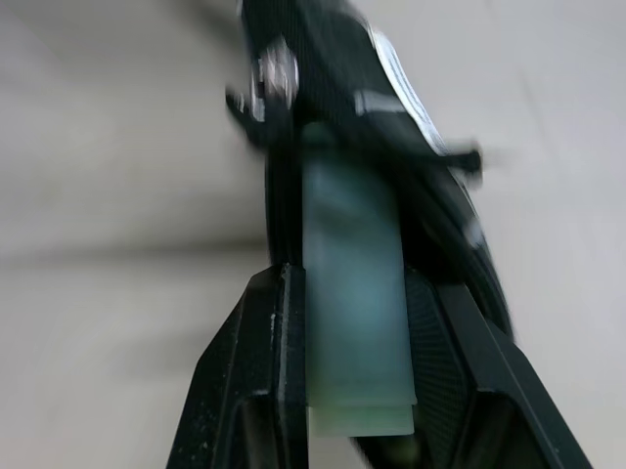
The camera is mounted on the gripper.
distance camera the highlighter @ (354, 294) 8.3 centimetres
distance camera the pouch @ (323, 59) 9.1 centimetres
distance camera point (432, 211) 8.2 centimetres
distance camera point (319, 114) 8.9 centimetres
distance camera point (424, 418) 7.4 centimetres
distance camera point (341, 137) 8.8 centimetres
